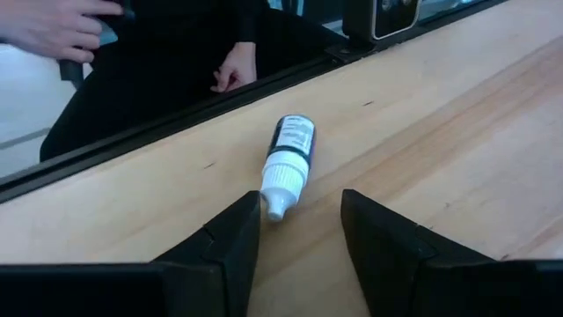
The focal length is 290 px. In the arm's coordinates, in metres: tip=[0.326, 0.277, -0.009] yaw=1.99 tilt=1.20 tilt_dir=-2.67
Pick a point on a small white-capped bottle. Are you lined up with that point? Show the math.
Small white-capped bottle: pixel (286, 170)
Going straight down, the gripper lands at: (307, 207)
Gap right in the image: about -0.006 m
Gap up in the image: about 0.006 m
Image right, in the arm's axes = (cos(yaw), sin(yaw)) = (cos(1.99), sin(1.99)) = (-0.407, 0.913)
Image up, in the arm's axes = (-sin(yaw), cos(yaw)) = (-0.913, -0.407)
Move = gap right * image right + gap up * image up = -0.006 * (-0.407, 0.913) + 0.006 * (-0.913, -0.407) = (-0.003, -0.008) m
Goal = tip + move = (0.326, 0.277) + (-0.003, -0.008) = (0.323, 0.269) m
Distance to move = sqrt((-0.003)^2 + (-0.008)^2) = 0.009 m
Lined up (within 0.02 m)? 0.009 < 0.02, so yes
